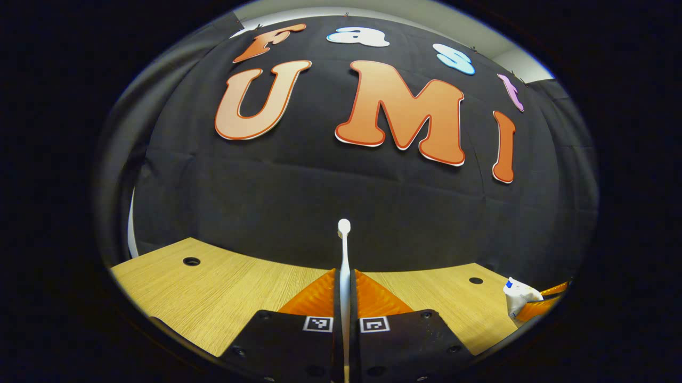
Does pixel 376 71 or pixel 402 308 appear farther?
pixel 376 71

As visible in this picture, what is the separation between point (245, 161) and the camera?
0.412 metres

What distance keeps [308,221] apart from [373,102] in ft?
1.332

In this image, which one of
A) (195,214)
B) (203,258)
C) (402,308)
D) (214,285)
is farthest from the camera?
(195,214)

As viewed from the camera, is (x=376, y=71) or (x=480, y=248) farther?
(x=480, y=248)

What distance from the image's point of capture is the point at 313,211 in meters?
0.443

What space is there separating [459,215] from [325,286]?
50.5 cm

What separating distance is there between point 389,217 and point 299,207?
245 millimetres

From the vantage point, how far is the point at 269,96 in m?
0.377

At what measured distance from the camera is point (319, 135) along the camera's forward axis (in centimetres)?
40.5

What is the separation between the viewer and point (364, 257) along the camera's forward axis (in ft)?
1.544

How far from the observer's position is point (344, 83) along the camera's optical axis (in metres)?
0.377

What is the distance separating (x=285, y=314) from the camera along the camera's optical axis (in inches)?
2.42

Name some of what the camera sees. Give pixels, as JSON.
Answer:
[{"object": "white toothbrush", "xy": [344, 250]}, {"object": "toothpaste", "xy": [518, 296]}]

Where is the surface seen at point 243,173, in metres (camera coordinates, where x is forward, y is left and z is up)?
(0.418, 0.273, 0.076)

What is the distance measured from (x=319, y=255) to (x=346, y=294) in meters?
0.392

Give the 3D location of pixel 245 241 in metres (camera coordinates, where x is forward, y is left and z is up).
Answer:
(0.454, 0.299, -0.156)

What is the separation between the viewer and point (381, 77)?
1.212 ft
